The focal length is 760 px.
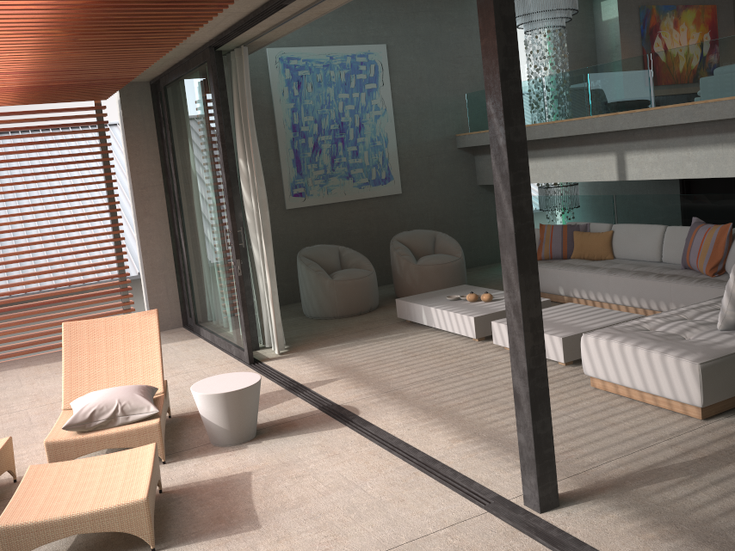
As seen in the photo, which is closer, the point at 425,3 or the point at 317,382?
the point at 317,382

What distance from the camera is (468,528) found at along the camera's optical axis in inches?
145

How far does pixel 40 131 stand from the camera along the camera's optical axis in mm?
16217

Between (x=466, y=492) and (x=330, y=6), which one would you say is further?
(x=330, y=6)

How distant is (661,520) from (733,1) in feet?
41.5

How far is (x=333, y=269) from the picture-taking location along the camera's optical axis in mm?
9085

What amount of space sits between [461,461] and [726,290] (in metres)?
2.10

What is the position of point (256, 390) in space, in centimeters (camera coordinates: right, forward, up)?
(-74, 514, -77)

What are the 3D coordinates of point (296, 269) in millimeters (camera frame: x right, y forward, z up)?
(-925, 9926, 82)

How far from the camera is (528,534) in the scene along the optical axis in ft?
11.7

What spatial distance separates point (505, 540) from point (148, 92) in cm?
706

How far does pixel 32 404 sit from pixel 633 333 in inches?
196

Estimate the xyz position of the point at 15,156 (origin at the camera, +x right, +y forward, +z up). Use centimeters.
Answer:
(-700, 1508, 237)

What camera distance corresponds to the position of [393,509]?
3.97m

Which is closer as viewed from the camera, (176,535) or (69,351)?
(176,535)

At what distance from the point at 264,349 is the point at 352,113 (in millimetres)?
3872

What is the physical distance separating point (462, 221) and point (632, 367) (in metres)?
6.27

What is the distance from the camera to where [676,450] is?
4.23m

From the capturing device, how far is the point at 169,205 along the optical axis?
29.8 feet

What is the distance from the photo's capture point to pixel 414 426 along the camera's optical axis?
5.05m

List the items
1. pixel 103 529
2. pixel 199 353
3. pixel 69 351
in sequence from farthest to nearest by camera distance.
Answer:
pixel 199 353
pixel 69 351
pixel 103 529

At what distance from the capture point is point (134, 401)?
4958mm

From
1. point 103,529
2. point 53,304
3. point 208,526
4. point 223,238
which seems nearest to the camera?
point 103,529
